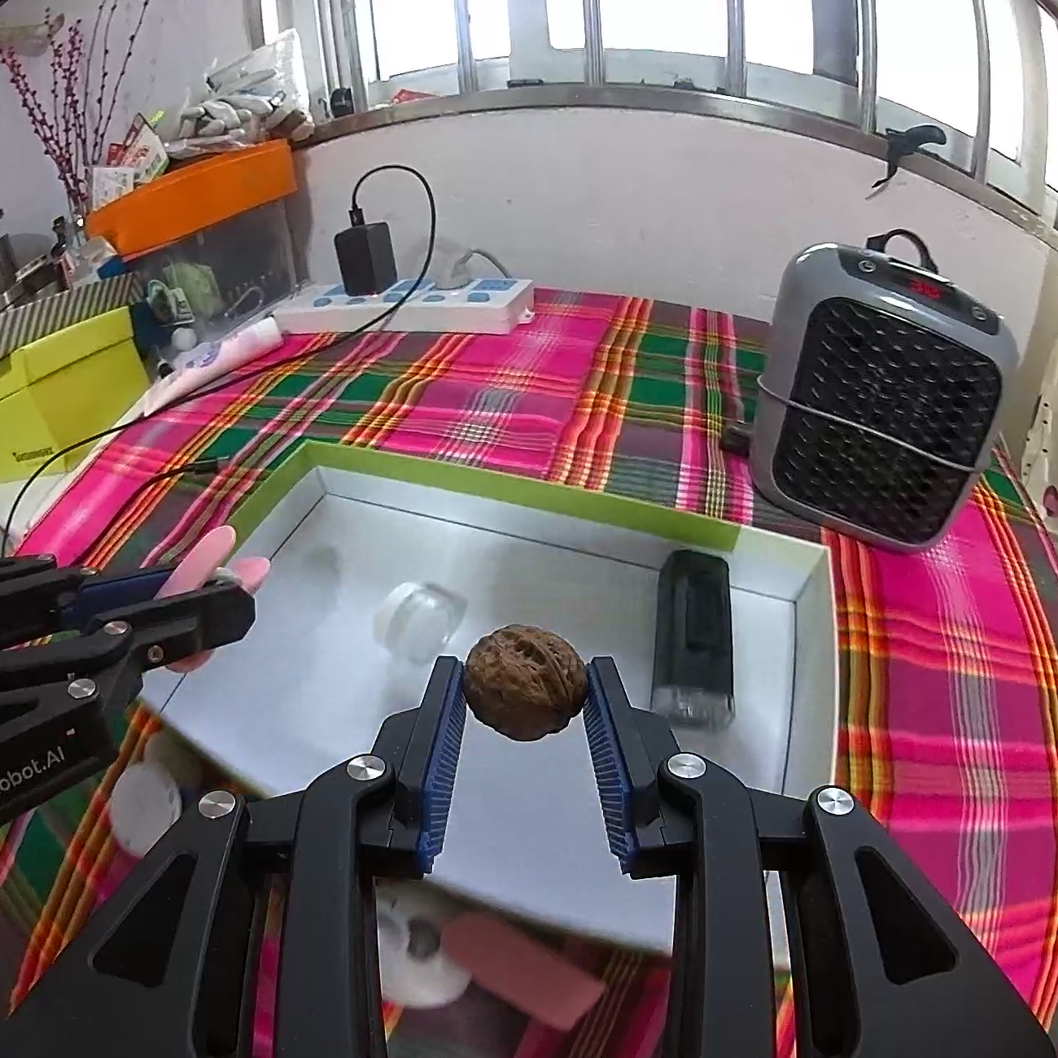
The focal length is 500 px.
In reality, the brown wrinkled walnut near column 524, row 681 is 2.8 cm wide.
In this image, the depth of the brown wrinkled walnut near column 524, row 681 is roughly 10.6 cm.
The 3D distance between the grey fan heater near column 881, row 387 and the brown wrinkled walnut near column 524, row 681 comes to 17.8 cm.
Seen from the camera, the grey fan heater lies at a depth of 15.5 cm.
